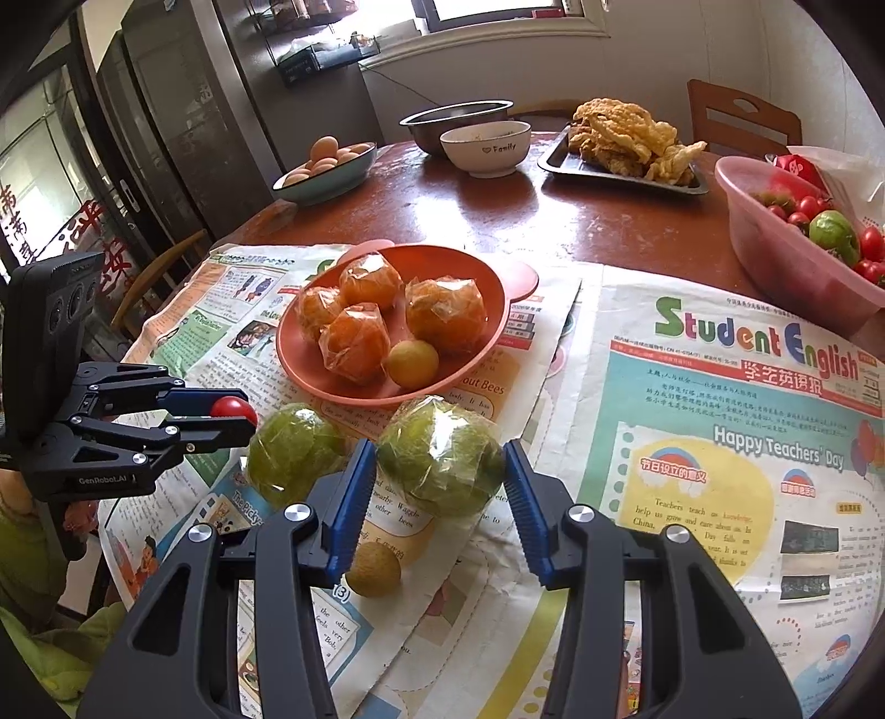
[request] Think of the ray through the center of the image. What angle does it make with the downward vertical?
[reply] About 42 degrees
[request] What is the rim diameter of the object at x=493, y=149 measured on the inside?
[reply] About 109 mm
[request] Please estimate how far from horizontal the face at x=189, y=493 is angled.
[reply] About 1 degree
